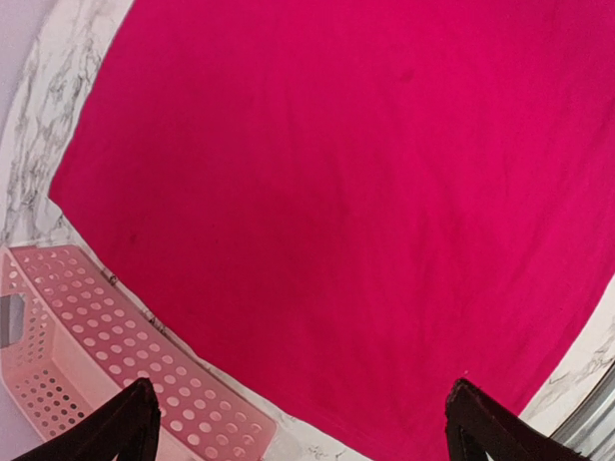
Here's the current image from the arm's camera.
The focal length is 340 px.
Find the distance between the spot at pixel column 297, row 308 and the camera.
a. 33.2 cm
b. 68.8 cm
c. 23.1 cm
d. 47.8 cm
c. 23.1 cm
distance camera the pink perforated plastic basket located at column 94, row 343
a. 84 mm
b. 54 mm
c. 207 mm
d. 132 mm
c. 207 mm
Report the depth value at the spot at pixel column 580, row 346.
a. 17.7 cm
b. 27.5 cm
a. 17.7 cm
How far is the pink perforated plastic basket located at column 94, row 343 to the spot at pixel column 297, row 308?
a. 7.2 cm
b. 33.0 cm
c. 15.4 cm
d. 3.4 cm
c. 15.4 cm
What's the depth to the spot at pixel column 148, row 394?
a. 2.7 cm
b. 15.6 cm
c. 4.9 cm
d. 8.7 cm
d. 8.7 cm
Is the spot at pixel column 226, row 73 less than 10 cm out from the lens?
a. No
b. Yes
a. No
